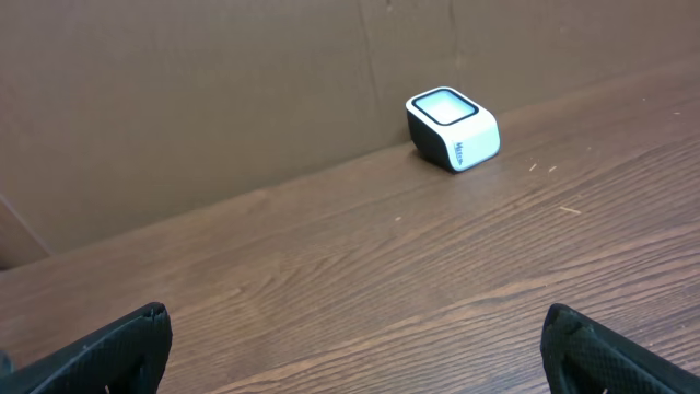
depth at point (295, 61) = 56.0cm.
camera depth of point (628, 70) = 66.1cm.
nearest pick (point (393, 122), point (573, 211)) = Point (573, 211).
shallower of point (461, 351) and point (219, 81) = Point (461, 351).
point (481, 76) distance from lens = 62.0cm.
